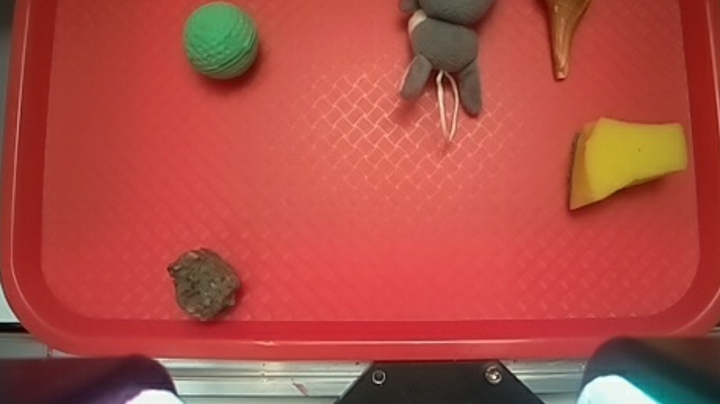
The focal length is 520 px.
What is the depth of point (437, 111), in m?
0.305
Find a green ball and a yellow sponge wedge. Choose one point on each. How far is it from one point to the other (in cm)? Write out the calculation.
Green ball: pixel (221, 41), depth ≈ 28.5 cm
Yellow sponge wedge: pixel (623, 160), depth ≈ 28.1 cm
Gap in the image plane ≈ 23.3 cm
Depth gap = 28.5 - 28.1 = 0.4 cm
Total distance = √(gap in the image plane² + depth gap²) = √(23.3² + 0.4²) = 23.3 cm
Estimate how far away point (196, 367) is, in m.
0.299
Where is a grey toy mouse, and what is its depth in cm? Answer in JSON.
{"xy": [445, 24], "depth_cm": 28.4}
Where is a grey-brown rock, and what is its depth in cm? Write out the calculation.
Pixel: (207, 285)
Edges: (180, 255), (224, 310)
Size in the image = √((224 - 180)² + (310 - 255)²) = 70 px
True size ≈ 3.8 cm
Distance from the camera = focal length · true size / size in the image = 520 · 3.8 / 70 = 28.2 cm
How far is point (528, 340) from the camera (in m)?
0.276
